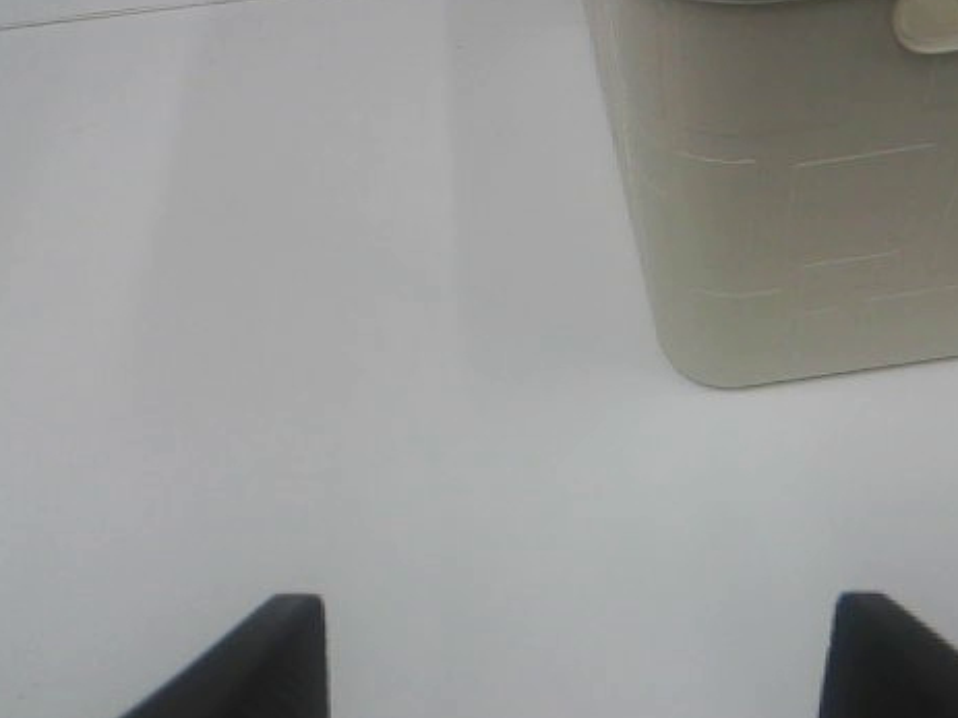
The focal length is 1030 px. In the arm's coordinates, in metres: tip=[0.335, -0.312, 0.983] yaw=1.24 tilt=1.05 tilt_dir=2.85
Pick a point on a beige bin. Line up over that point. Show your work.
Beige bin: pixel (901, 150)
Where the gripper would land: below the picture
Offset right in the picture ≈ 0.103 m
Offset up in the picture ≈ 0.220 m
Picture right, in the arm's axes = (cos(yaw), sin(yaw)) = (cos(1.24), sin(1.24)) = (0.325, 0.946)
Picture up, in the arm's axes = (-sin(yaw), cos(yaw)) = (-0.946, 0.325)
Move = offset right × picture right + offset up × picture up = 0.103 × (0.325, 0.946) + 0.220 × (-0.946, 0.325) = (-0.175, 0.169) m
Target = tip + move = (0.335, -0.312) + (-0.175, 0.169) = (0.160, -0.143) m
Length of the move = √((-0.175)² + 0.169²) = 0.243 m
Already lined up (within 0.02 m)? 0.243 ≥ 0.02, so no
